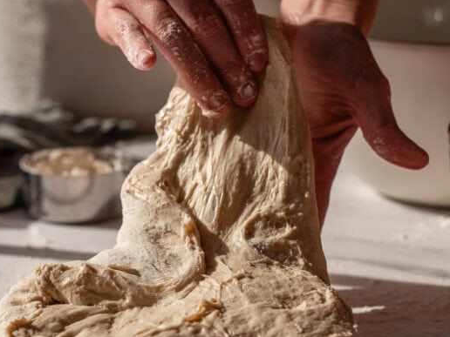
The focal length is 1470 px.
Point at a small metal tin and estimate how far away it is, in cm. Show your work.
Pixel: (75, 183)
Edges: (24, 188), (125, 178)
Size in pixels = sqrt((125 - 24)**2 + (188 - 178)**2) = 101 px
True size ~ 8.3 cm
Distance = focal length * true size / size in pixels = 1470 * 8.3 / 101 = 120.8 cm
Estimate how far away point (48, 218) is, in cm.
121.4
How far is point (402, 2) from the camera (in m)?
1.313
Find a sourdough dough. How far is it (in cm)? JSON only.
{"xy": [189, 299], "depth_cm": 94.0}
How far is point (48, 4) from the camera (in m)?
1.460
